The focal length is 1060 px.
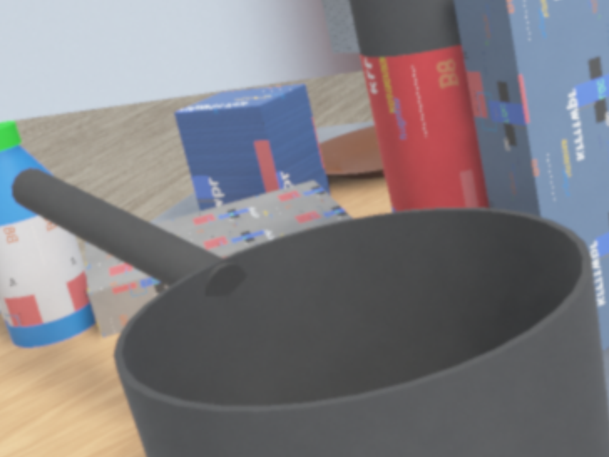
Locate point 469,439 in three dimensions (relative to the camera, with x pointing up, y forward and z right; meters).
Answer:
(-0.061, 0.306, 0.048)

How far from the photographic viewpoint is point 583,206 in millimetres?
475

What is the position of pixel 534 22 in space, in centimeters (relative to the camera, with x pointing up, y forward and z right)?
(8.6, 44.5, 9.6)

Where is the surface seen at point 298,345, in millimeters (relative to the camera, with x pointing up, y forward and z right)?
(-51, 465, -3)

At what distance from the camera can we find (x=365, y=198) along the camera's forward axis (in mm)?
823

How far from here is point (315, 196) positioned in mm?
745

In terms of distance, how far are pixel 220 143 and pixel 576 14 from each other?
15.50 inches

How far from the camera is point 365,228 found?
1.494ft

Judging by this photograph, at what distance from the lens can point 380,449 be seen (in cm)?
30.2

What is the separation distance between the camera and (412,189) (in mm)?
515

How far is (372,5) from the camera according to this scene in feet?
1.610

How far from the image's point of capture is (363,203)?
811 mm

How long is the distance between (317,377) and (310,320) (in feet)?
0.088

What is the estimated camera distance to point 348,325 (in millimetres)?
468

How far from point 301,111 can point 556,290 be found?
1.416ft
